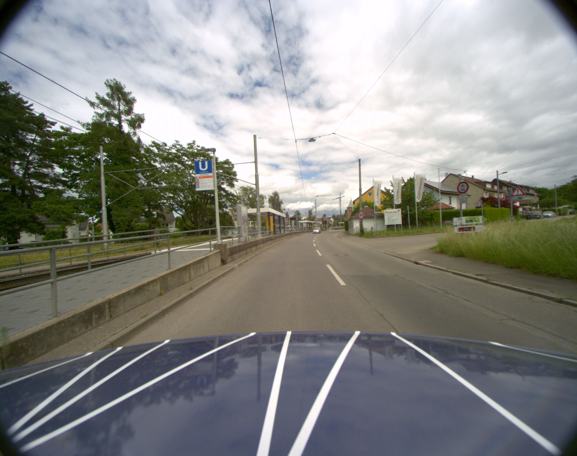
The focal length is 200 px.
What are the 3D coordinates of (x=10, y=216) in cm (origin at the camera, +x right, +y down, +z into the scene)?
(-2533, -129, 1840)

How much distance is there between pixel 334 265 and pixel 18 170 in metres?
36.3

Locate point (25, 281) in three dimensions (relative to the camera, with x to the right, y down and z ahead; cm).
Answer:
(-1096, 214, 840)

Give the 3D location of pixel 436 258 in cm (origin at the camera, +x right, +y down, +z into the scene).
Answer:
(669, 128, 925)

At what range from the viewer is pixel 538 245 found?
6466mm

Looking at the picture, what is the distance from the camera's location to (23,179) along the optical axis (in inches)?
804

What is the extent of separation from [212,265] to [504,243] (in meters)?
9.96

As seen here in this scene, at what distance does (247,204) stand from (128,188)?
33.2m

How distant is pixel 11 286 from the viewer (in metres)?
7.96

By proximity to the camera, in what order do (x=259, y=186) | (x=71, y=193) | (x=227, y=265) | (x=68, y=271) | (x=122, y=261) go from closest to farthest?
(x=227, y=265), (x=68, y=271), (x=122, y=261), (x=259, y=186), (x=71, y=193)

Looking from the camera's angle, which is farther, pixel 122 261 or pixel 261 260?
pixel 122 261

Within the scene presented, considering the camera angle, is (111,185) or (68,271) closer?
(68,271)

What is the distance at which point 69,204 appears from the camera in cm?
2183

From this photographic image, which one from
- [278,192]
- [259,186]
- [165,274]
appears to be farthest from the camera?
[278,192]

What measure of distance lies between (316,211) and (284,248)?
189 ft

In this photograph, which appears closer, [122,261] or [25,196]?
[122,261]

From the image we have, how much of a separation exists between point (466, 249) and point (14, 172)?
38946mm

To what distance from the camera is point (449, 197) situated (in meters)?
35.7

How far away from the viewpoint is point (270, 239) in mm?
18638

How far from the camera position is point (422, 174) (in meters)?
23.8

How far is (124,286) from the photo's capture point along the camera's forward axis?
169 inches

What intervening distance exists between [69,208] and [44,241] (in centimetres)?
2734

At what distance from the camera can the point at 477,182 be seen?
4427cm
